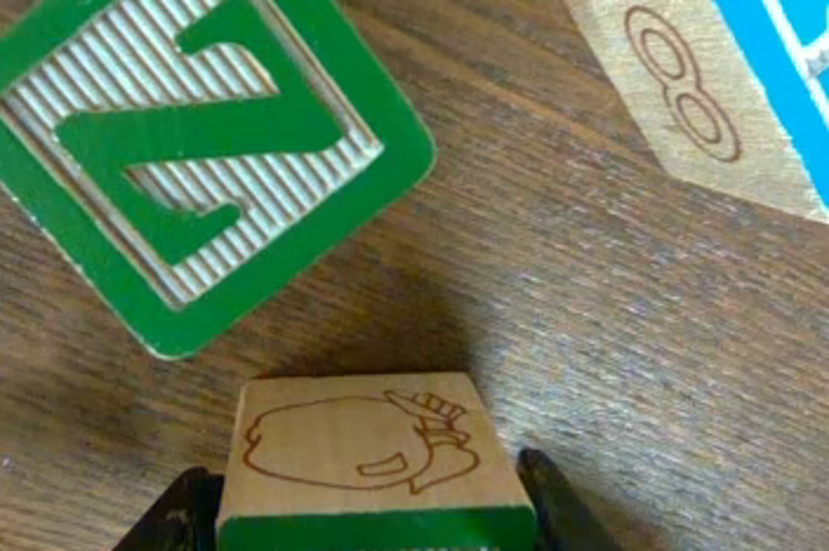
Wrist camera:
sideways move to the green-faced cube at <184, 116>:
Left 0.5 inches
